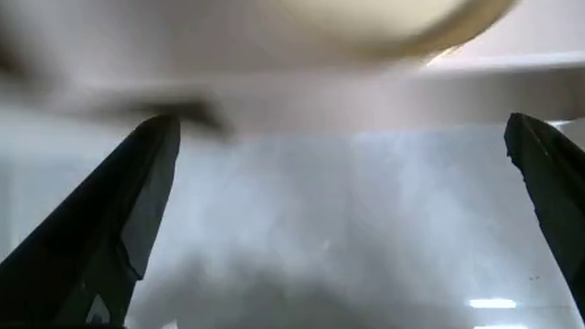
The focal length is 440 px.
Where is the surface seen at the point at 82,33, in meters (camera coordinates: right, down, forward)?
(-0.126, -0.079, 0.261)

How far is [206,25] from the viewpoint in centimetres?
25.2

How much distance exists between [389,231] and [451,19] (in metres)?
0.42

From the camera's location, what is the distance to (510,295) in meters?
0.57

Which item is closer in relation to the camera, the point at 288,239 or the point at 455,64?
the point at 455,64

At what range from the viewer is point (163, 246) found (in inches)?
27.10

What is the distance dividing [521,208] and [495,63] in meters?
0.41

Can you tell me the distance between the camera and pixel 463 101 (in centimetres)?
48.4

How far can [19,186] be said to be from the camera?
2.362 feet

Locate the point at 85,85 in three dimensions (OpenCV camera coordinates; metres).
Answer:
(-0.124, -0.048, 0.264)

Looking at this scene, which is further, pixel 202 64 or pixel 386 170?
pixel 386 170

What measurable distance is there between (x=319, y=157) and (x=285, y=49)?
0.38 m

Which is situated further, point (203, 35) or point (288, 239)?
point (288, 239)

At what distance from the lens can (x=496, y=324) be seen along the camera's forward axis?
0.58 m

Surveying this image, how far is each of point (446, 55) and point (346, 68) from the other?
0.05m

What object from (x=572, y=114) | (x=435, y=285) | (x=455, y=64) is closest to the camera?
(x=455, y=64)

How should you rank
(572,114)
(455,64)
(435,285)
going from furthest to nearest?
(435,285)
(572,114)
(455,64)

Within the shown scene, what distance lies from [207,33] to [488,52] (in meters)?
0.16

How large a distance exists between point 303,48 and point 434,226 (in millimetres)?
423

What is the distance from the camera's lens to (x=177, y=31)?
25.5 centimetres

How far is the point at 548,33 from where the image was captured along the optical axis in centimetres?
21.2

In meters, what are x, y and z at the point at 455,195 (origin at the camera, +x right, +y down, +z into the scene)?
(0.222, 0.042, 0.584)

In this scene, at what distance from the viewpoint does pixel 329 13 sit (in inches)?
9.35
